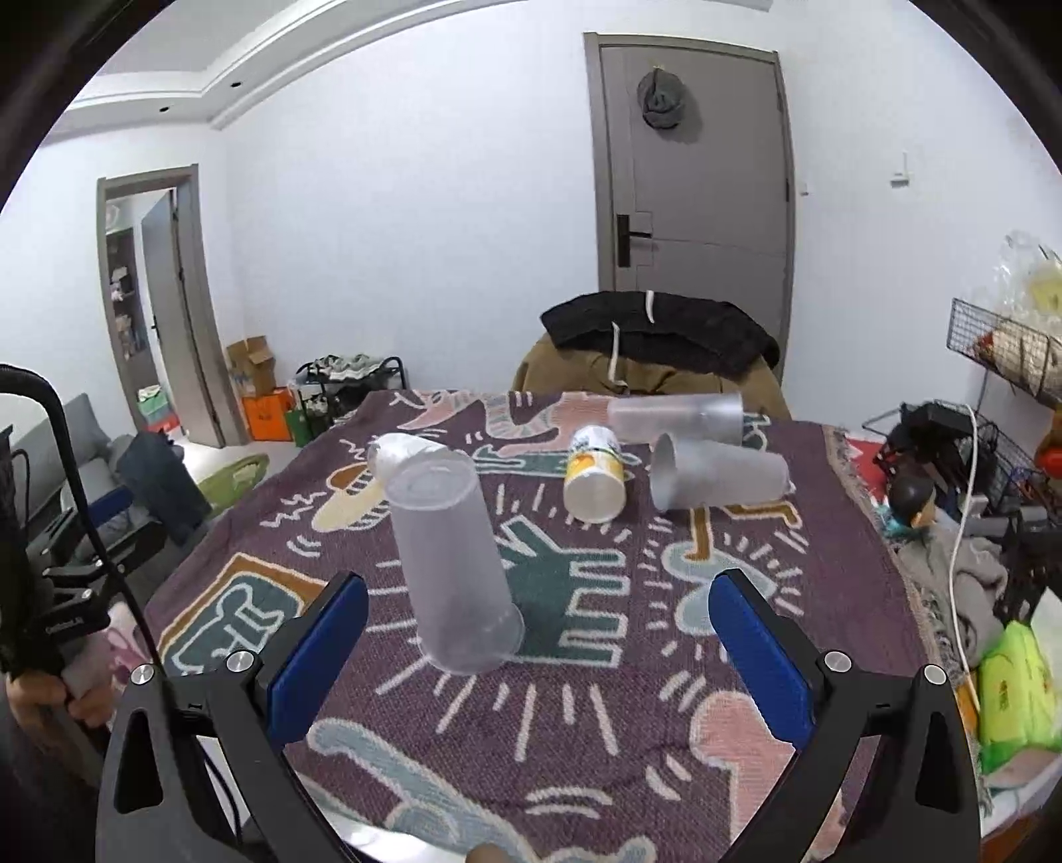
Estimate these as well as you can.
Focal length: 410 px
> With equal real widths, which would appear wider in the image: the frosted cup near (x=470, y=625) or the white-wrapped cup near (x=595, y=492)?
the frosted cup
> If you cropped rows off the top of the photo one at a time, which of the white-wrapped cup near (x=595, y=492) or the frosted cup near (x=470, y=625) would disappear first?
the white-wrapped cup
